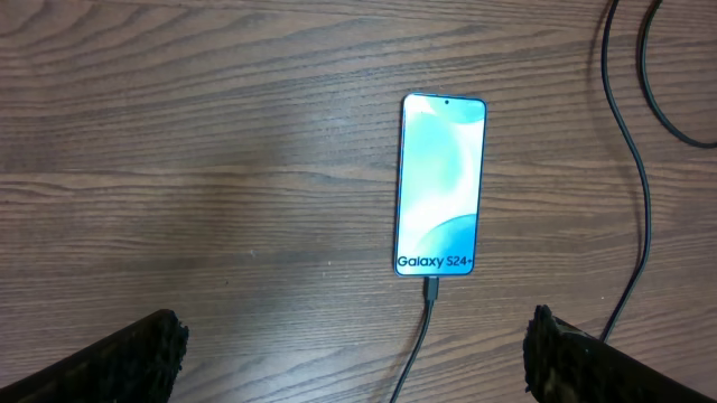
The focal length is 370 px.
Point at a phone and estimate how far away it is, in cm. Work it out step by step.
Location: (439, 184)
Opposite edges: (433, 276), (446, 96)
Apparent span = √((446 - 433)² + (276 - 96)²) = 180 px
Actual span ≈ 15.7 cm
Depth = focal length · actual span / apparent span = 370 · 15.7 / 180 = 32.3 cm
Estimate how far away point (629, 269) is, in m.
0.377
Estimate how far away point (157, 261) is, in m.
0.290
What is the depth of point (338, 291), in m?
0.321
